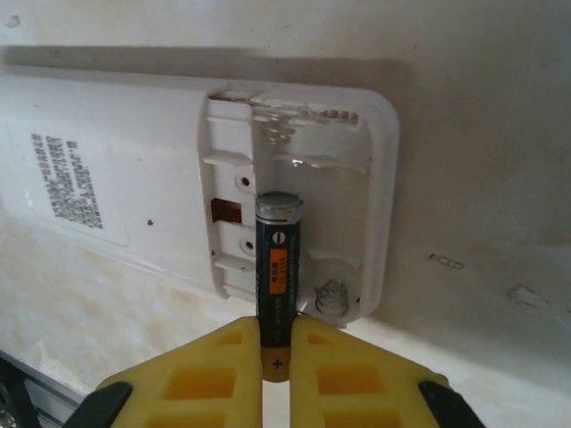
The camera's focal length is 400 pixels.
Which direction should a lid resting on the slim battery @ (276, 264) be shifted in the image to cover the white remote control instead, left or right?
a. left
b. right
a
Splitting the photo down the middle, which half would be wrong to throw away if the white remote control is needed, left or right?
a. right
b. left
b
